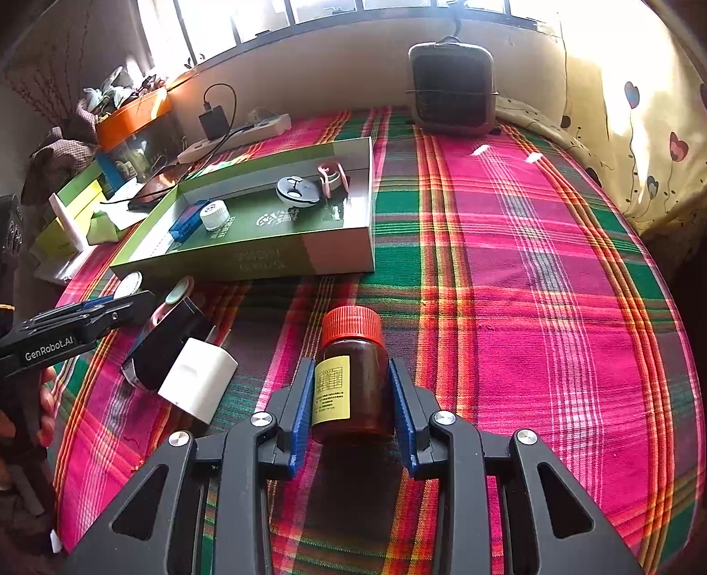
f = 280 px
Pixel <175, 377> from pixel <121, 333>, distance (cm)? 12.4 cm
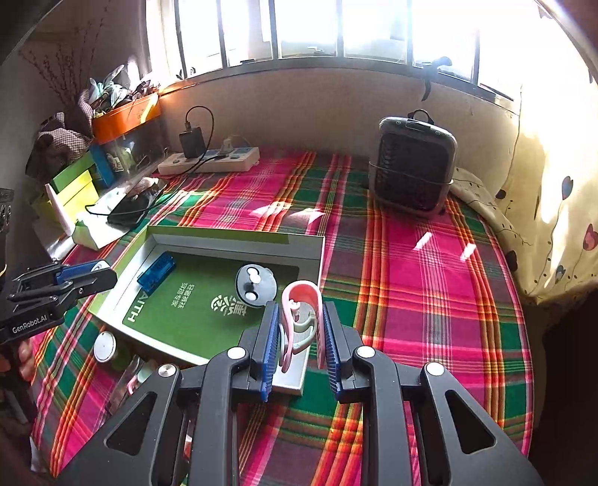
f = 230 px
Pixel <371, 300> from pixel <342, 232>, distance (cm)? 10.4 cm
